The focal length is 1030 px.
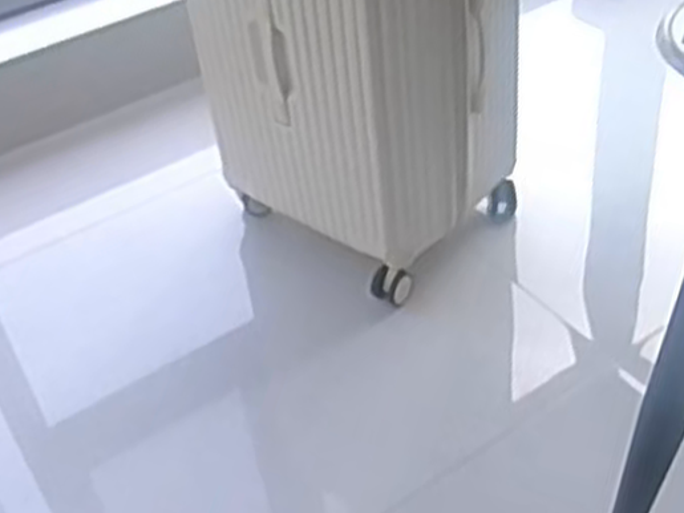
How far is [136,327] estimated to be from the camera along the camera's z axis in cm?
276.4

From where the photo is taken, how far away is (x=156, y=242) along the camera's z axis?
2.60 meters

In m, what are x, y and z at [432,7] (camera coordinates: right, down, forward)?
(0.121, -0.334, 1.366)

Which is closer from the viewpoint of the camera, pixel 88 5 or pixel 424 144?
pixel 424 144

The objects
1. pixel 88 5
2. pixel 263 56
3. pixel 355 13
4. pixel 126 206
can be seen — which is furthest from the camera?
pixel 126 206

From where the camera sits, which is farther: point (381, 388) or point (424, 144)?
point (381, 388)

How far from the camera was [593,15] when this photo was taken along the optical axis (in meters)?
2.74

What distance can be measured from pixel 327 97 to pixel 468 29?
22.2 centimetres

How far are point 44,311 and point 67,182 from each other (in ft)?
1.25

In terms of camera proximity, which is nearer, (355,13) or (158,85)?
(355,13)

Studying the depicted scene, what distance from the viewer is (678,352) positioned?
917 mm

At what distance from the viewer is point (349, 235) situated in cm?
171.7

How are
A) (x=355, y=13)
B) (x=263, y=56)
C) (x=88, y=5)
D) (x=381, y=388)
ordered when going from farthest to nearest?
(x=88, y=5), (x=381, y=388), (x=263, y=56), (x=355, y=13)

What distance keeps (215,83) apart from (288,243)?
1.140 ft

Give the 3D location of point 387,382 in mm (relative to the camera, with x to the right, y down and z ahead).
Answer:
(77, 210, 1725)

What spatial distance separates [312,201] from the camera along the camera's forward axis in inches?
67.48

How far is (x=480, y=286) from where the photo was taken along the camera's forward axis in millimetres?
1852

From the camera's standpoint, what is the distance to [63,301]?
2.58 meters

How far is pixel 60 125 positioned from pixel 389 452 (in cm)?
104.3

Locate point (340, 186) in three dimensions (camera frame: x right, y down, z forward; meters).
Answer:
(-0.001, -0.109, 1.614)

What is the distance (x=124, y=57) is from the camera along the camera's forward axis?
2.24m

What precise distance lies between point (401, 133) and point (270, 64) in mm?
219

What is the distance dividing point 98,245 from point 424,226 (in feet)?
3.77
